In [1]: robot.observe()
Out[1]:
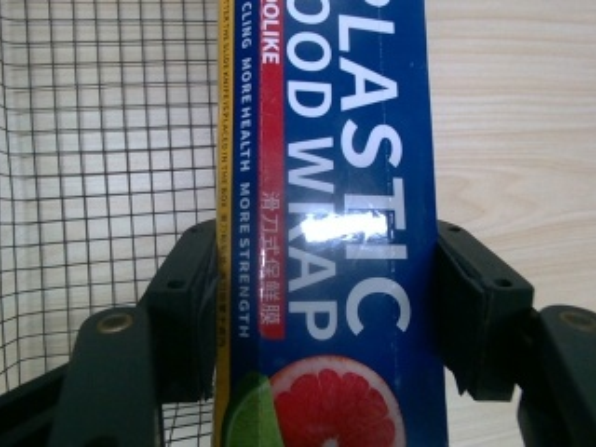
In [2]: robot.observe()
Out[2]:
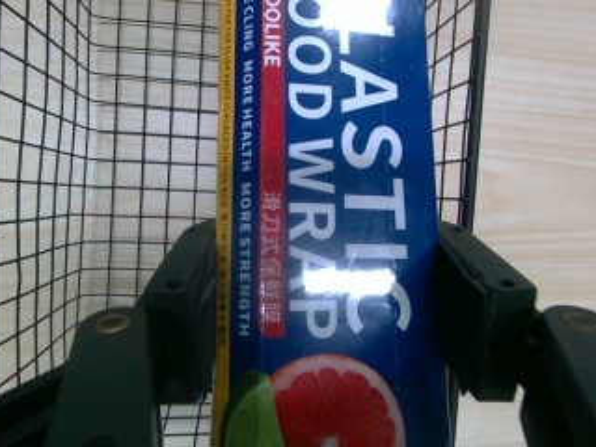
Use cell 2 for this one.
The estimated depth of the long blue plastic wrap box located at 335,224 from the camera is 0.078 metres.
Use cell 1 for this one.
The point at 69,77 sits 0.231 metres from the camera.
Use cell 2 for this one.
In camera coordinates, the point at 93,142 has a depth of 0.186 metres.
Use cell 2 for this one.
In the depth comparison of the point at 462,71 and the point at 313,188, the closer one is the point at 313,188.
